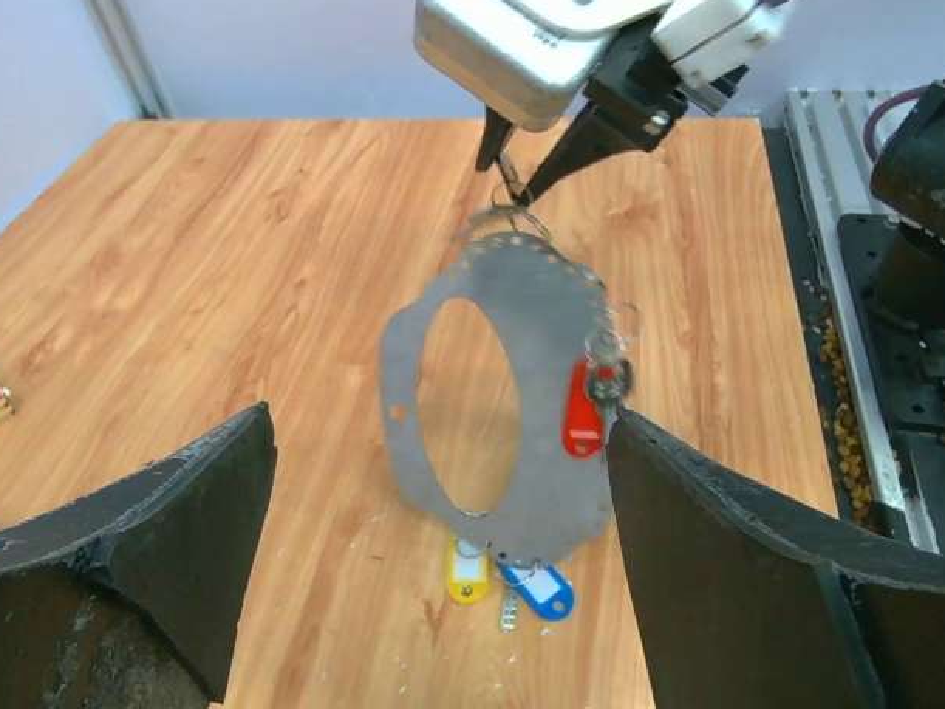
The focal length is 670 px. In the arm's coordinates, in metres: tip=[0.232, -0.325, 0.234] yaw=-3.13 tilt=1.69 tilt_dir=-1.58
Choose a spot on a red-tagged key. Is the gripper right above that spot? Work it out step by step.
Red-tagged key: at (579, 407)
Where the gripper would land: below the image
Offset right in the image ≈ 0.043 m
Offset up in the image ≈ 0.109 m
Image right, in the arm's axes = (cos(yaw), sin(yaw)) = (cos(-3.13), sin(-3.13)) = (-1.000, -0.012)
Image up, in the arm's axes = (-sin(yaw), cos(yaw)) = (0.012, -1.000)
Move = offset right · image right + offset up · image up = 0.043 · (-1.000, -0.012) + 0.109 · (0.012, -1.000) = (-0.042, -0.110) m
New position = tip + move = (0.232, -0.325) + (-0.042, -0.110) = (0.190, -0.435) m
Length of the move = √((-0.042)² + (-0.110)²) = 0.118 m
Lined up (within 0.02 m)? 0.118 ≥ 0.02, so no
